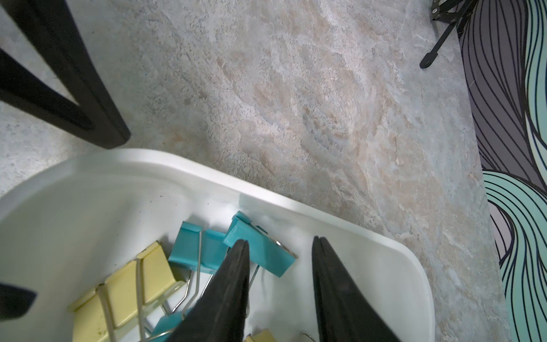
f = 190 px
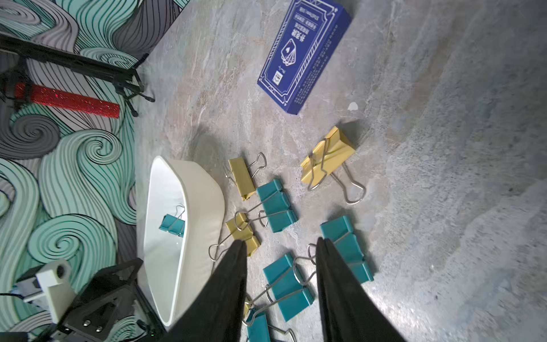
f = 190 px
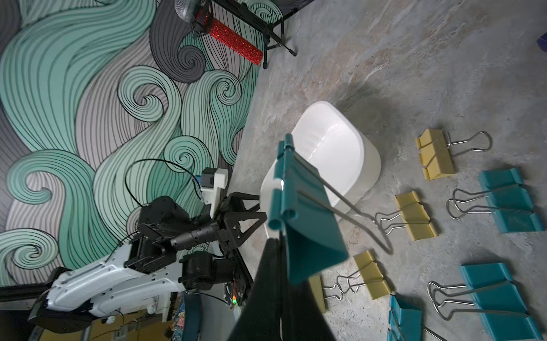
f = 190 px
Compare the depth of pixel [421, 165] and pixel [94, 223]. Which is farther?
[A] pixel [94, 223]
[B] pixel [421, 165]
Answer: A
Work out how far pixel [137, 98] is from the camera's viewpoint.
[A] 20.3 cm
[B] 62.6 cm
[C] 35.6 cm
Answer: B
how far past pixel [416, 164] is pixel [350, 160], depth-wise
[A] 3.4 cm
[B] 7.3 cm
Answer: B
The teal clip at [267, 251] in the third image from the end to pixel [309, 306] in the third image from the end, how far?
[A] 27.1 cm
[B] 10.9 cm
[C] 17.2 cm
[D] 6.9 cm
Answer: D
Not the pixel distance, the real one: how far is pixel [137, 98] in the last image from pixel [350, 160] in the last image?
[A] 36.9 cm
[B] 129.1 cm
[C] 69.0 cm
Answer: C
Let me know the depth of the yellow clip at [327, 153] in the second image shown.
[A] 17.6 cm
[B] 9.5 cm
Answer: A
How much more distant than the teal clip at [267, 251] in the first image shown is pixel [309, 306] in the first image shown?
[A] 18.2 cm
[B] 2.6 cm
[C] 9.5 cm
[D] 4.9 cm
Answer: B
